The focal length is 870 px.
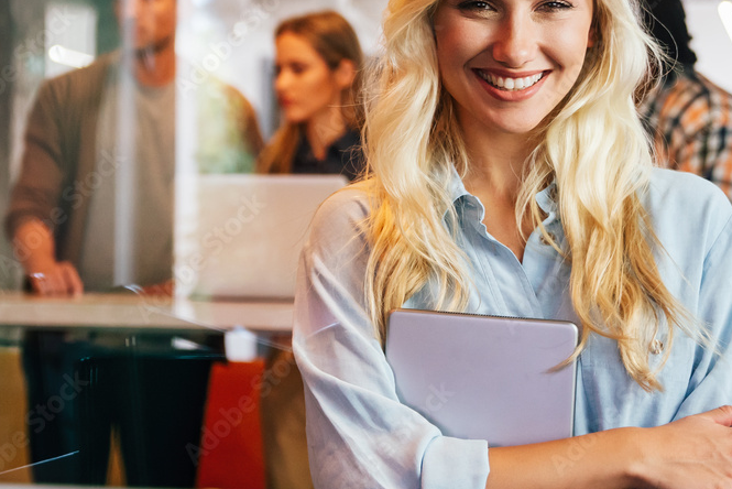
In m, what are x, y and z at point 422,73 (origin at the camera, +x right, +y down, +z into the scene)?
(0.07, -0.22, 1.11)

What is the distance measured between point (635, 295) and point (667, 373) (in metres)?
0.09

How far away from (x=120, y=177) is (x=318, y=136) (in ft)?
7.56

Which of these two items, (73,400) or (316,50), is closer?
(73,400)

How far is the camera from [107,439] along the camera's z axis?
6.57 feet

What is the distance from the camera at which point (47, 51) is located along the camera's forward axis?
550 centimetres

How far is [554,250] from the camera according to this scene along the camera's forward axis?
3.49 feet

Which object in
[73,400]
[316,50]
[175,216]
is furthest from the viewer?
[175,216]

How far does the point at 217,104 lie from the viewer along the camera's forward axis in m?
5.41

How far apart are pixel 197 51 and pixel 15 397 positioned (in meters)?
3.67

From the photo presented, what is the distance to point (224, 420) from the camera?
210cm

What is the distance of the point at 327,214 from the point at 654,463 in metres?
0.46

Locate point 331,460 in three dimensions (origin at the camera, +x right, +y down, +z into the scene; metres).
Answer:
(-0.04, 0.24, 0.95)

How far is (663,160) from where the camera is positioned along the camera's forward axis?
2.13 m

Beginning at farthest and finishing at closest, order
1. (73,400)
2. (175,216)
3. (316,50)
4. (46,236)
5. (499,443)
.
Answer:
(175,216) > (316,50) > (46,236) > (73,400) > (499,443)

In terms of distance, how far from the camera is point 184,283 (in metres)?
4.73

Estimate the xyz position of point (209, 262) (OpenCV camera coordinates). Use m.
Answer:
(-0.47, 0.05, 2.56)

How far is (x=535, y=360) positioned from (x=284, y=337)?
1.16 metres

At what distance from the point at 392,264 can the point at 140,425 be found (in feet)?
3.96

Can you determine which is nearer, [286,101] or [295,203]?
[295,203]

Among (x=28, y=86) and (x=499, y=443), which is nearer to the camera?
(x=499, y=443)

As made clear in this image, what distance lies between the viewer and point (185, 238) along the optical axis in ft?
16.6

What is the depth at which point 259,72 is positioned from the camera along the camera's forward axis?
5468mm
